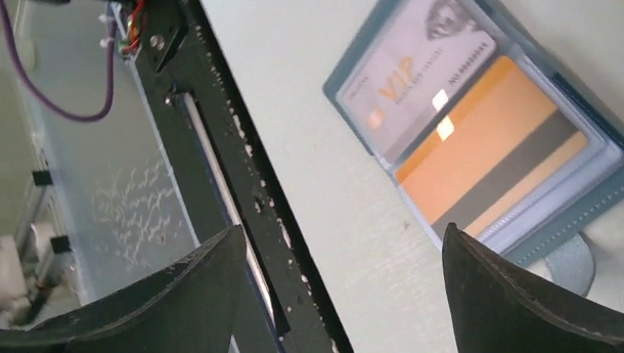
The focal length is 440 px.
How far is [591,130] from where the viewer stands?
0.558ft

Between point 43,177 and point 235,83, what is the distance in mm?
552

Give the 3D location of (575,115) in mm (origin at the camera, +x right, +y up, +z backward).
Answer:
(109, 25, -174)

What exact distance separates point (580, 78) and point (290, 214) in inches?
8.50

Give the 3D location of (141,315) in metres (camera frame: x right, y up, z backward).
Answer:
(-0.030, -0.025, -0.080)

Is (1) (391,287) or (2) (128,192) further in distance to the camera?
(2) (128,192)

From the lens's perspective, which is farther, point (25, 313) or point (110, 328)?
point (25, 313)

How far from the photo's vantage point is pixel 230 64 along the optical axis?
1.216 feet

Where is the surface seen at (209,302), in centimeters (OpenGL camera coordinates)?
(-2.5, -3.1, -11.1)

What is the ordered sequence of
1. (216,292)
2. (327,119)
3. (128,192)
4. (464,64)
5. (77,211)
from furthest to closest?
(77,211)
(128,192)
(327,119)
(464,64)
(216,292)

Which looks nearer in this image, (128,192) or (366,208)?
(366,208)

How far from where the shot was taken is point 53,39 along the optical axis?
0.697 m

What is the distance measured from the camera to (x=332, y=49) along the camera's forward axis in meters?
0.286

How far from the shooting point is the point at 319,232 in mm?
310

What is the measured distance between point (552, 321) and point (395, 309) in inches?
8.07

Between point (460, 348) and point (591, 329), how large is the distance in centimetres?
6.1

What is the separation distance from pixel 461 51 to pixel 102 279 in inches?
23.50

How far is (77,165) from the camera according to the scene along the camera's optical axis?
0.666 metres

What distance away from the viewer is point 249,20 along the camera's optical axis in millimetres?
347

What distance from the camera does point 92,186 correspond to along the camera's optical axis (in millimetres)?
627

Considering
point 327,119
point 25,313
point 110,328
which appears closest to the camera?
point 110,328

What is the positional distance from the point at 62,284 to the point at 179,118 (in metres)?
0.588

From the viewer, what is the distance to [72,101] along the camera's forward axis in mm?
663
